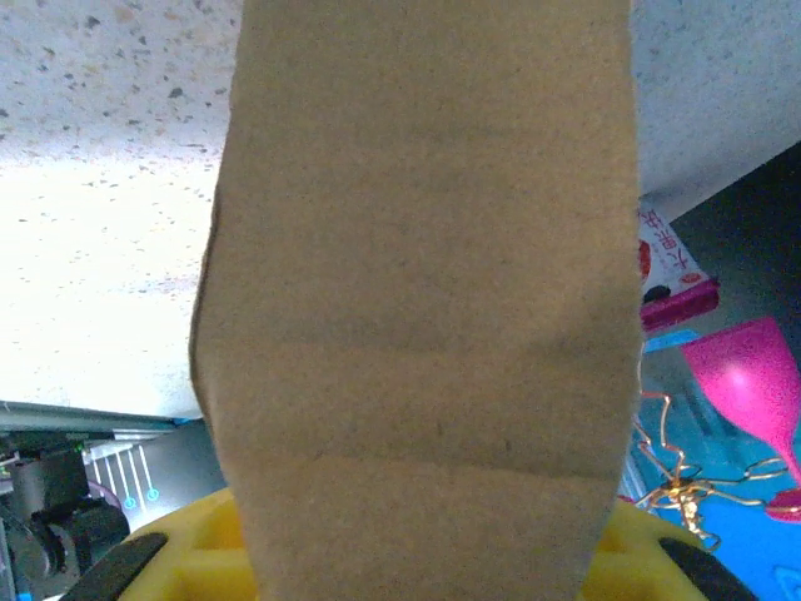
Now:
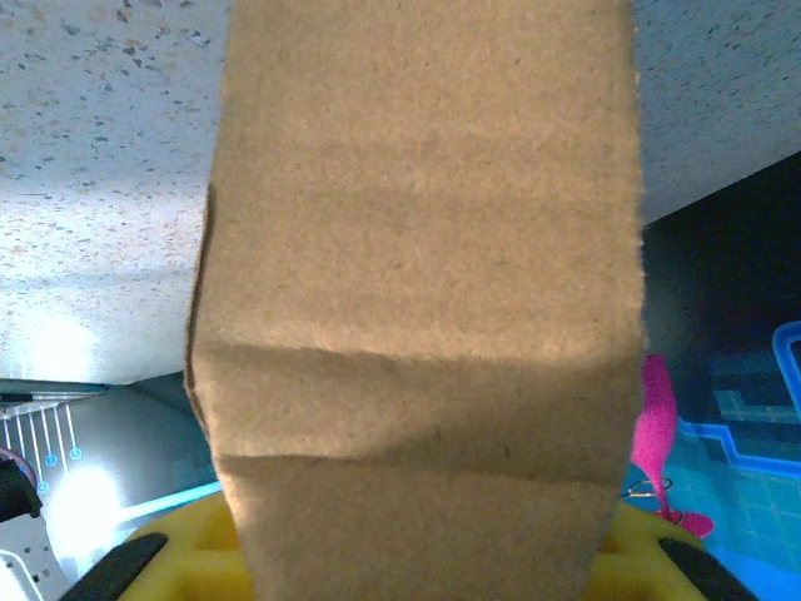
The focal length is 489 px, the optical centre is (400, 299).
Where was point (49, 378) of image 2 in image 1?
[133, 411]
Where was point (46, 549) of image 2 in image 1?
hidden
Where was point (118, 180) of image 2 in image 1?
hidden
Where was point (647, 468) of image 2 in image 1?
[776, 444]
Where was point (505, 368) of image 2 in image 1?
moved
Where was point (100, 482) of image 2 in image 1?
hidden
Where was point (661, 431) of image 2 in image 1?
[785, 398]
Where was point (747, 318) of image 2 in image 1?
out of view
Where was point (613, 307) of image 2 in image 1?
moved
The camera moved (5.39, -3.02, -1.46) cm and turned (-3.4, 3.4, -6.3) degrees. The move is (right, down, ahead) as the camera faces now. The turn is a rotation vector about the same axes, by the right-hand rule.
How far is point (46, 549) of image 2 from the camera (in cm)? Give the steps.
Same point in image 1: hidden, so can't triangulate
Depth ≈ 49.3 cm
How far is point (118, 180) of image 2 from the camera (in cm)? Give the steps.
Same point in image 1: hidden, so can't triangulate
Depth ≈ 16.6 cm
